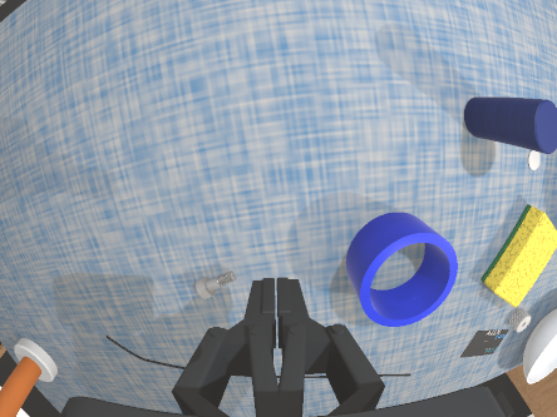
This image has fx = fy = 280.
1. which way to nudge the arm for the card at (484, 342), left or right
Right
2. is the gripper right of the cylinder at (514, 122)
No
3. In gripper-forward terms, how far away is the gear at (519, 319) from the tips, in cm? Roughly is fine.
~9cm
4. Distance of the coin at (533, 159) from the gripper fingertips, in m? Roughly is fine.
~0.32m
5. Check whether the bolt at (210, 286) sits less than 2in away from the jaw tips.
No
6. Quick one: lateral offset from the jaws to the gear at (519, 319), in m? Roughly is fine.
0.36m to the right
